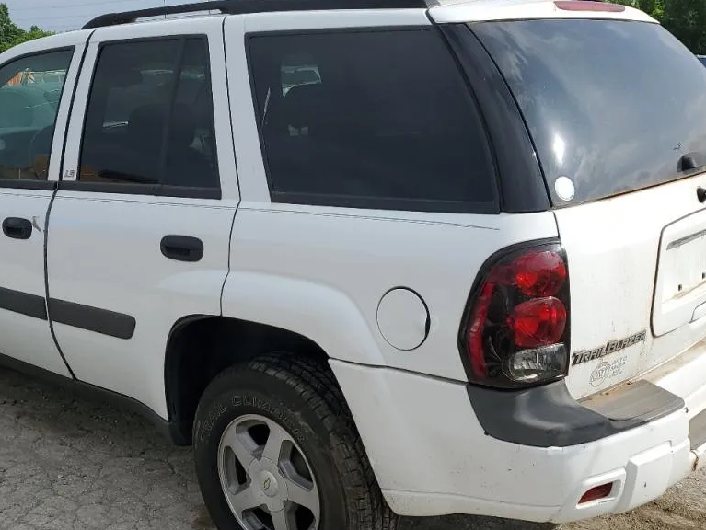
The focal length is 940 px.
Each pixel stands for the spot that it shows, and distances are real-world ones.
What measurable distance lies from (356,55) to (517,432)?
1.24 m

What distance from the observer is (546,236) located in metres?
2.48

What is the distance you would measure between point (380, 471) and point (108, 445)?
2.02 m

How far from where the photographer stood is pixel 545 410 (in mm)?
2507

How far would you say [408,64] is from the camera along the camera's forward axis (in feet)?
9.09

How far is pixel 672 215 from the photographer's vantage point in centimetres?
287

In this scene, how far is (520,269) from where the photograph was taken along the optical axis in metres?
2.45

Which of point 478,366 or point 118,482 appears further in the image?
point 118,482

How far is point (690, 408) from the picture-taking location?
295 centimetres

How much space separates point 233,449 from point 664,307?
1.49 meters

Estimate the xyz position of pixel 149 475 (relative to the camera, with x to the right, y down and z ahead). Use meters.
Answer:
(-0.89, 0.92, 4.05)

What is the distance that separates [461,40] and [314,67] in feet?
1.75

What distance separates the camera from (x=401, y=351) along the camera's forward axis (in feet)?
8.61

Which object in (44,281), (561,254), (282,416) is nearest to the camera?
(561,254)

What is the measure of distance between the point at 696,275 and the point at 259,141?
4.87ft

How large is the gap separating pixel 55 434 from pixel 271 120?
2.26 metres

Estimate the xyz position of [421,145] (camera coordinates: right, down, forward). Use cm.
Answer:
(19, -34, 270)

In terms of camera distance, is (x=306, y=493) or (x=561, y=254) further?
(x=306, y=493)

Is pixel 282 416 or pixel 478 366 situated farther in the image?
pixel 282 416

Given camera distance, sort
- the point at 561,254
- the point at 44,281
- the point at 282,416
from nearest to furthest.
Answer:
1. the point at 561,254
2. the point at 282,416
3. the point at 44,281

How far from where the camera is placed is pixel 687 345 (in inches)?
121

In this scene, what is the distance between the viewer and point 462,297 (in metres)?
2.49

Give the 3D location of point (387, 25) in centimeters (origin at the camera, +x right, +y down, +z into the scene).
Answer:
(10, -71, 284)
